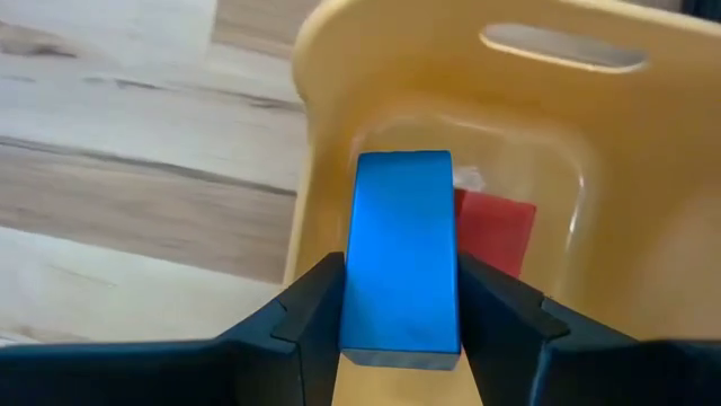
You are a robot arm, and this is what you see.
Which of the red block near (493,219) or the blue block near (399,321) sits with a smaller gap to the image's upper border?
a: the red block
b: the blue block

a

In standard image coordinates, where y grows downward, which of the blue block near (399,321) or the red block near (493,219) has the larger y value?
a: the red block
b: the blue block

b

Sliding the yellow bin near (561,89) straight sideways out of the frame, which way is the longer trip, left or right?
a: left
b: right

a

